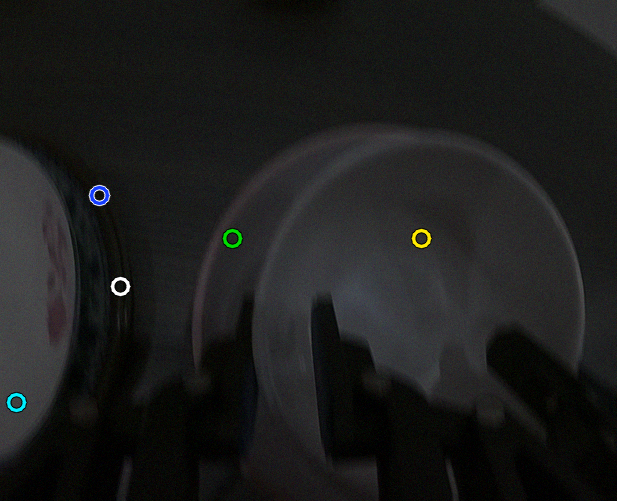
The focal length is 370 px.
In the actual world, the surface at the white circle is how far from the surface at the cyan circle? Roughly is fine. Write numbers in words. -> Nine centimetres
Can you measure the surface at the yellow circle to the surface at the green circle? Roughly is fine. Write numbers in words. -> Seven centimetres
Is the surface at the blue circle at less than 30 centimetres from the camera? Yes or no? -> Yes
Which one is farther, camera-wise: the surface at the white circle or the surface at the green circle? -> The surface at the white circle
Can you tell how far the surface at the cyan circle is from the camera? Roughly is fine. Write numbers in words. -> Thirteen centimetres
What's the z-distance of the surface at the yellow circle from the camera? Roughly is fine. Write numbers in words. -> Fourteen centimetres
